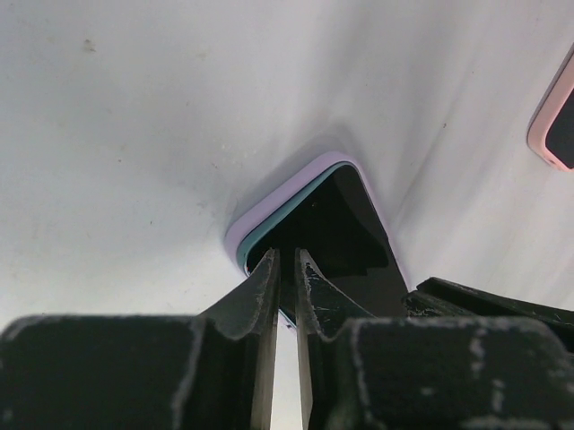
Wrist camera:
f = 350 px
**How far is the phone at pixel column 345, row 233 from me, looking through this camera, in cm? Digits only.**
18.3

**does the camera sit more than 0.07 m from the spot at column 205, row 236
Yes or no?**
yes

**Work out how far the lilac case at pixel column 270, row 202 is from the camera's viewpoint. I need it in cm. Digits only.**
16.2

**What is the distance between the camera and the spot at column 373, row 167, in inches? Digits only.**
7.4

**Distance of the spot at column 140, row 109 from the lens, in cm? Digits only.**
12.3

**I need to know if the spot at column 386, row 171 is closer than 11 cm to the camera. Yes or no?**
no

